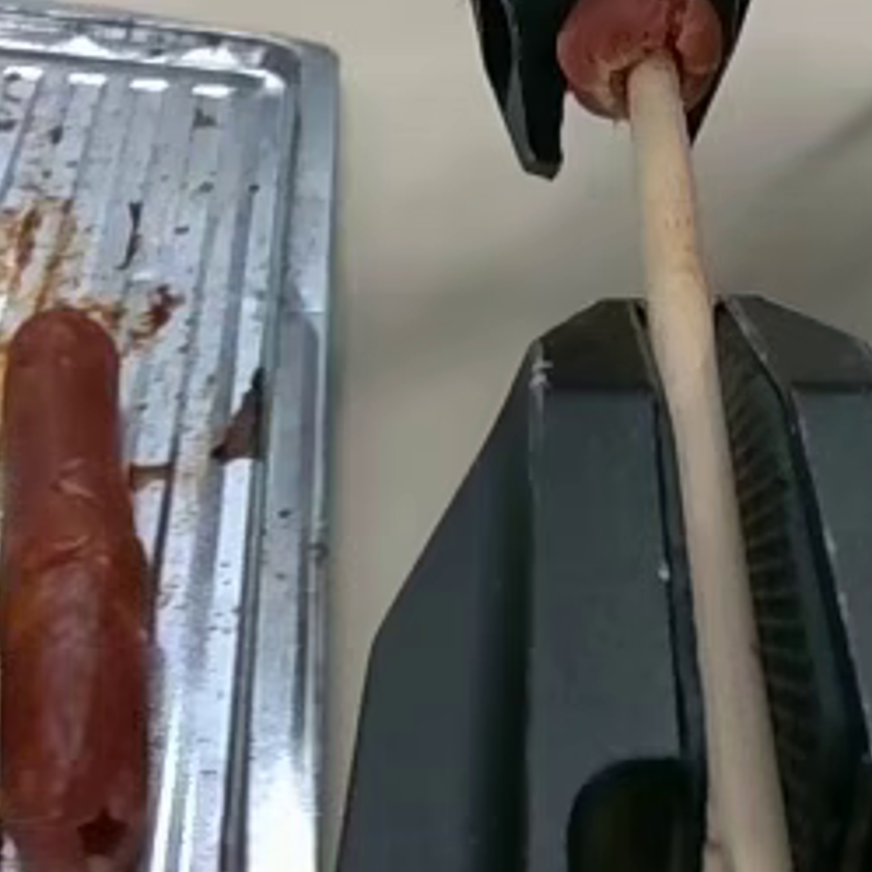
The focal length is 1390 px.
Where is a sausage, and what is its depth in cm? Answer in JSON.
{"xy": [635, 22], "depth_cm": 14.3}
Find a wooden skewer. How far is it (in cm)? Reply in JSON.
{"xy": [684, 295], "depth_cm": 9.9}
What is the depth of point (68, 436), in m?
0.182
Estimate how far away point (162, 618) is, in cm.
17.7
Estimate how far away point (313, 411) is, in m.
0.203
